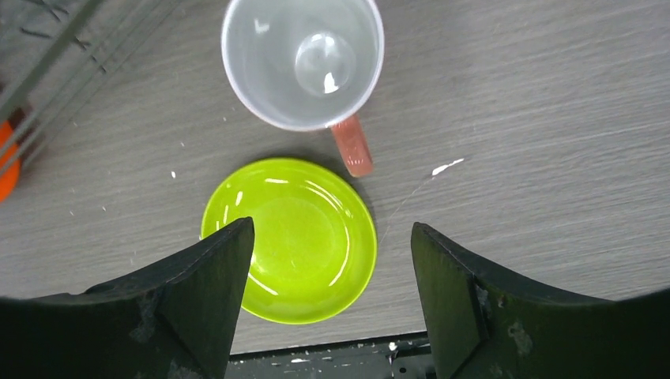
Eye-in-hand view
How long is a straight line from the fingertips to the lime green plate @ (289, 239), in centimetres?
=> ~16 centimetres
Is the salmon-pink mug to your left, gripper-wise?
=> yes
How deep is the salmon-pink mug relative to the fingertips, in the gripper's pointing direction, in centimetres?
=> ~16 centimetres
